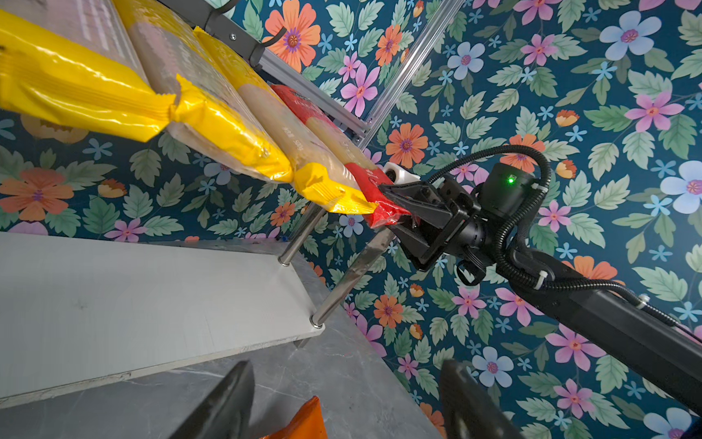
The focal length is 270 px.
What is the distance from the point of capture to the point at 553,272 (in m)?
0.296

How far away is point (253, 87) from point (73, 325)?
0.317 metres

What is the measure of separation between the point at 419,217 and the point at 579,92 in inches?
22.56

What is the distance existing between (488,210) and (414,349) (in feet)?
1.844

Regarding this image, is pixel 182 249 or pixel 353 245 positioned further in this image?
pixel 353 245

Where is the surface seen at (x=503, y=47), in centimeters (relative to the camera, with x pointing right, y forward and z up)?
(36.8, 65.4, 38.8)

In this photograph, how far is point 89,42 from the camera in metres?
0.105

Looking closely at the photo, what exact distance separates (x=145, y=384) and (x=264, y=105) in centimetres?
38.2

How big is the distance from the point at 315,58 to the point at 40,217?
0.510 meters

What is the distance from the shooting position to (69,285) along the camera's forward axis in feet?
1.083

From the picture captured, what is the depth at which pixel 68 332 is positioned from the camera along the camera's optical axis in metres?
0.296

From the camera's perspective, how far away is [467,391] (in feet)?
0.268

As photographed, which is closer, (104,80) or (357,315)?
(104,80)

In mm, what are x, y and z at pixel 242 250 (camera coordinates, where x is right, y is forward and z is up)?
(-278, 701, -74)

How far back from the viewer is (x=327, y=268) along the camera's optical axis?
91.4 cm

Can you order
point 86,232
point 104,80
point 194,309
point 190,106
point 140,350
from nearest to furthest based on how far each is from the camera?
1. point 104,80
2. point 190,106
3. point 140,350
4. point 194,309
5. point 86,232

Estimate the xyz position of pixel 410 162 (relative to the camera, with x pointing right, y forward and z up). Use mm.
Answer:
(166, 767, 150)

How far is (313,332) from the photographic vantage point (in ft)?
1.785

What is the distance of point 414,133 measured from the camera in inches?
30.01

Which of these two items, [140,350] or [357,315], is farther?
[357,315]

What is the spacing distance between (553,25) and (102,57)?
2.701 ft

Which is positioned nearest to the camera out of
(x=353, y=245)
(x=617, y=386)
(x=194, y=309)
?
(x=194, y=309)

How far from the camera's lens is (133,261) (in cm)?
40.7
